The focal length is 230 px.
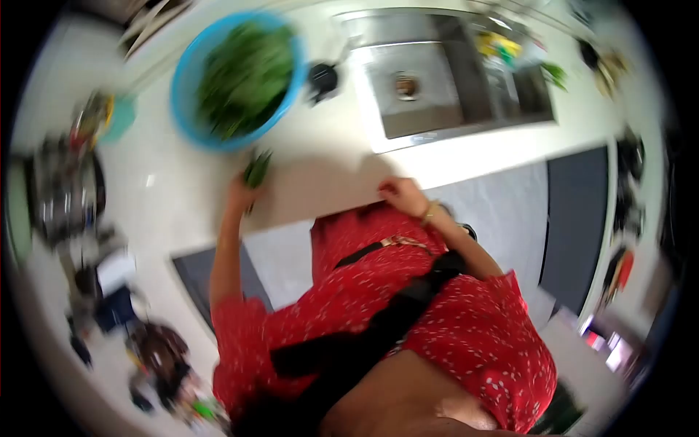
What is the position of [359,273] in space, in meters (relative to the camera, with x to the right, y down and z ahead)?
(0.013, 0.080, 0.255)

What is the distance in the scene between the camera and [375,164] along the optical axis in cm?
53.1

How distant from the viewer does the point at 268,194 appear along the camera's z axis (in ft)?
1.730

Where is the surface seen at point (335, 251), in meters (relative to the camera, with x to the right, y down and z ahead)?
(-0.027, 0.098, 0.472)

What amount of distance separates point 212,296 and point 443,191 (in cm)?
140.0

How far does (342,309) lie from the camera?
22.0 cm

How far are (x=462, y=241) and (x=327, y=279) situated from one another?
247mm

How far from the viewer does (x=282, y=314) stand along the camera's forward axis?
0.233 m

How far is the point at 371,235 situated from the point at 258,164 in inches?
11.59

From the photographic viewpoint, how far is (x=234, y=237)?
40.3 cm

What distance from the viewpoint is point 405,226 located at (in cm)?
51.6

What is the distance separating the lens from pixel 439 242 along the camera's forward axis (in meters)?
0.361

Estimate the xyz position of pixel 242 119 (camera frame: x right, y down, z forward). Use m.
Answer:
(-0.231, -0.188, 0.429)

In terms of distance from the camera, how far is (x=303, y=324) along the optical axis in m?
0.212

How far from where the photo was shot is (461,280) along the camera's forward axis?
8.92 inches

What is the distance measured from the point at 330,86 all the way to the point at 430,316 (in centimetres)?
46.0
